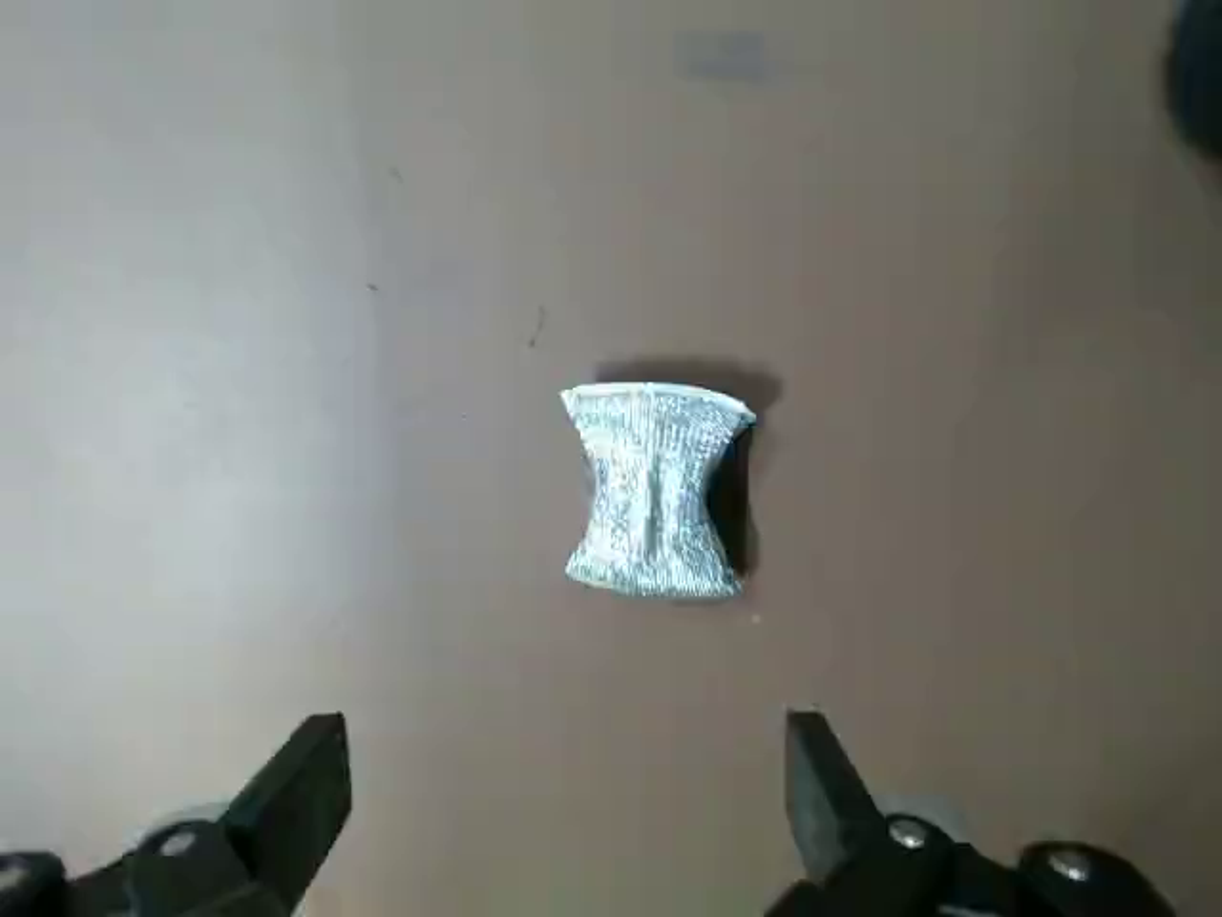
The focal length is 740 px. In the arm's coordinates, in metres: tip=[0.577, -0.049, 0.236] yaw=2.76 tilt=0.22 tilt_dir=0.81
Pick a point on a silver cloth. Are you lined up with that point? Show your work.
Silver cloth: at (655, 440)
Spot straight below the gripper: (633, 435)
Gap right in the picture ≈ 0.011 m
Gap up in the picture ≈ -0.002 m
Picture right, in the arm's axes = (cos(yaw), sin(yaw)) = (cos(2.76), sin(2.76)) = (-0.928, 0.372)
Picture up, in the arm's axes = (-sin(yaw), cos(yaw)) = (-0.372, -0.928)
Move = gap right × picture right + gap up × picture up = 0.011 × (-0.928, 0.372) + (-0.002) × (-0.372, -0.928) = (-0.009, 0.006) m
Target = tip + move = (0.577, -0.049) + (-0.009, 0.006) = (0.568, -0.043) m
Distance to move = √((-0.009)² + 0.006²) = 0.011 m
Lined up (within 0.02 m)? 0.011 < 0.02, so yes
